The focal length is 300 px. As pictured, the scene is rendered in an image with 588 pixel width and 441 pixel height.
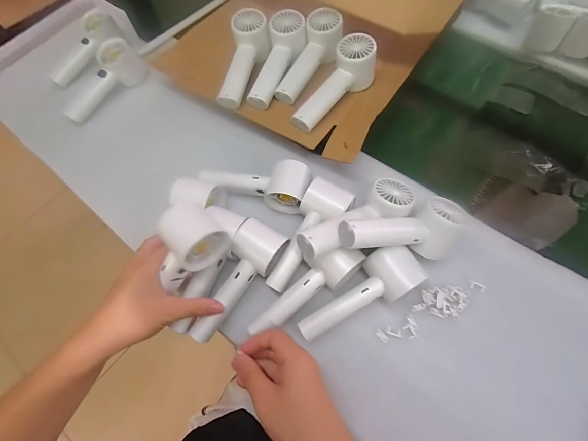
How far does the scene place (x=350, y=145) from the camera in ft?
1.363

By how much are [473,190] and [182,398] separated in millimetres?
1139

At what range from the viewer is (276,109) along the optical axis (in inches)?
18.01

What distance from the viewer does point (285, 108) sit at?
1.493ft

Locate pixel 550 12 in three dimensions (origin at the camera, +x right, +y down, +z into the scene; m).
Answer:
(0.422, -0.342, 0.491)

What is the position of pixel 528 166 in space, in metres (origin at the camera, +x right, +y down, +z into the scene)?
(0.348, -0.081, 0.441)

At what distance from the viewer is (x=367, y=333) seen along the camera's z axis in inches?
14.15

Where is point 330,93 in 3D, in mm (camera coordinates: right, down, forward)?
(52, -181, 426)

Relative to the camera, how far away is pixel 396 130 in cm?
48.5

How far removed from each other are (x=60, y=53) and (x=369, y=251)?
0.665 meters

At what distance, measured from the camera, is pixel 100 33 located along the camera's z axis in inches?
22.21

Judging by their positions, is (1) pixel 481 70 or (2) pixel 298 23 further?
(1) pixel 481 70

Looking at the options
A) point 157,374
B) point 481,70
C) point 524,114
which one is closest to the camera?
point 524,114

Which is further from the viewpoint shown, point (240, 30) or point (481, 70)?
point (481, 70)

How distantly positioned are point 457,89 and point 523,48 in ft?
0.489

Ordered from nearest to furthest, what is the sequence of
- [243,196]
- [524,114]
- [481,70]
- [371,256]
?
[371,256] → [243,196] → [524,114] → [481,70]

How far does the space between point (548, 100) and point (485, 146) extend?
151mm

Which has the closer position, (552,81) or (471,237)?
(471,237)

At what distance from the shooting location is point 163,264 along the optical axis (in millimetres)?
329

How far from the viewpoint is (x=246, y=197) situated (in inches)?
16.90

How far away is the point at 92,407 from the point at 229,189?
0.972 metres

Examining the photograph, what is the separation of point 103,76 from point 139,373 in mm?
964

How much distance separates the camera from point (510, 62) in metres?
0.532
